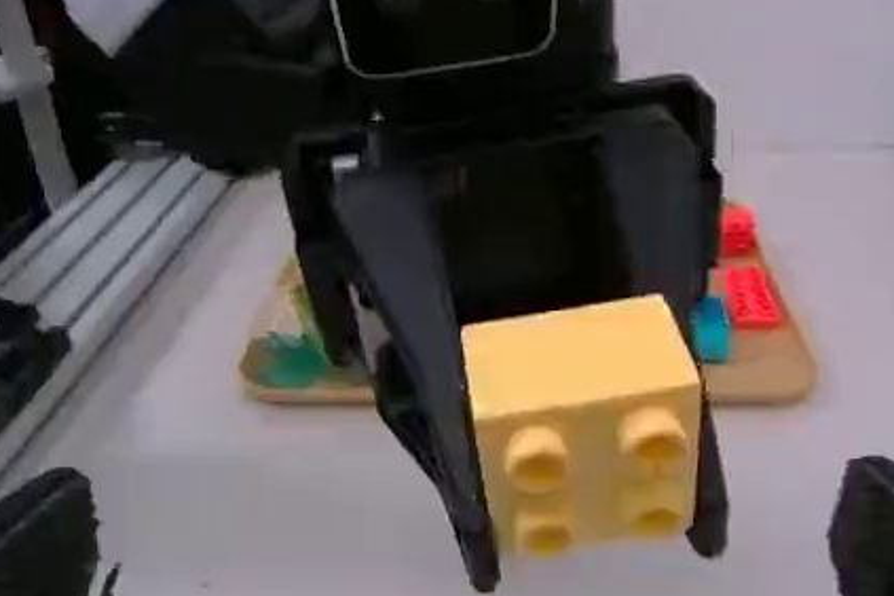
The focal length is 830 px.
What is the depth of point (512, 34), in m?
0.171
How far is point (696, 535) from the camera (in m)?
0.132
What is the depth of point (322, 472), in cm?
48.6
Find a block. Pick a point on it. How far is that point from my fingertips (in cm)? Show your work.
Where the fingertips would meet: at (469, 510), depth ≈ 9.5 cm
Block: at (584, 396), depth ≈ 11.5 cm
Forward = object depth - fingertip depth = 11.5 - 9.5 = 2.0 cm
Right of the fingertips ≈ 1.6 cm
Down from the fingertips ≈ -0.9 cm
Straight-line distance = √(forward² + right² + down²) = √(2.0² + 1.6² + (-0.9)²) = 2.7 cm
